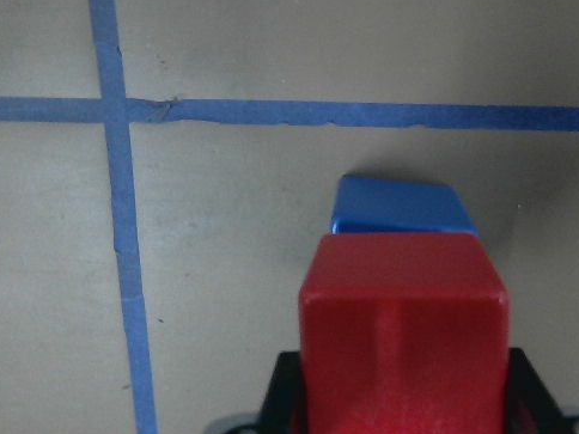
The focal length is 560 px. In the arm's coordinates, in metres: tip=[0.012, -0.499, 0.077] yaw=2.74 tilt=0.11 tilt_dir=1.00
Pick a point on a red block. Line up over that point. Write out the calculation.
Red block: pixel (402, 360)
Going straight down, the gripper lands at: (398, 379)
Error right in the image ~ 0.000 m
Error up in the image ~ 0.018 m
Image right, in the arm's axes = (cos(yaw), sin(yaw)) = (cos(2.74), sin(2.74)) = (-0.920, 0.391)
Image up, in the arm's axes = (-sin(yaw), cos(yaw)) = (-0.391, -0.920)
Move = error right * image right + error up * image up = 0.000 * (-0.920, 0.391) + 0.018 * (-0.391, -0.920) = (-0.007, -0.017) m
New position = tip + move = (0.012, -0.499) + (-0.007, -0.017) = (0.005, -0.516) m
Length of the move = sqrt((-0.007)**2 + (-0.017)**2) = 0.018 m
Lined up to begin with (within 0.02 m)? 0.018 < 0.02, so yes
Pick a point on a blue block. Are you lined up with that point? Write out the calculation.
Blue block: pixel (397, 206)
Going straight down, the gripper lands at: (398, 379)
Error right in the image ~ 0.002 m
Error up in the image ~ 0.038 m
Image right, in the arm's axes = (cos(yaw), sin(yaw)) = (cos(2.74), sin(2.74)) = (-0.920, 0.391)
Image up, in the arm's axes = (-sin(yaw), cos(yaw)) = (-0.391, -0.920)
Move = error right * image right + error up * image up = 0.002 * (-0.920, 0.391) + 0.038 * (-0.391, -0.920) = (-0.017, -0.034) m
New position = tip + move = (0.012, -0.499) + (-0.017, -0.034) = (-0.005, -0.533) m
Length of the move = sqrt((-0.017)**2 + (-0.034)**2) = 0.038 m
Lined up (within 0.02 m)? 0.038 >= 0.02, so no
